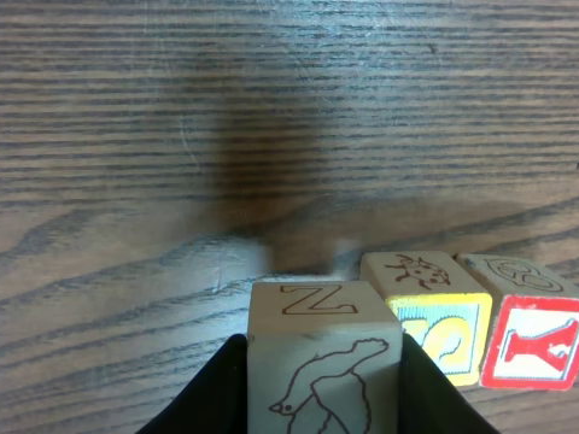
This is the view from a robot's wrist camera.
> What's the camera's distance to the surface at column 350, row 177 in centimetres?
12.1
> What's the z-distance of the surface at column 229, row 28 from the camera in centimetres?
10.9
> Less than 20 cm between the lens and the surface at column 472, row 204?
Yep.
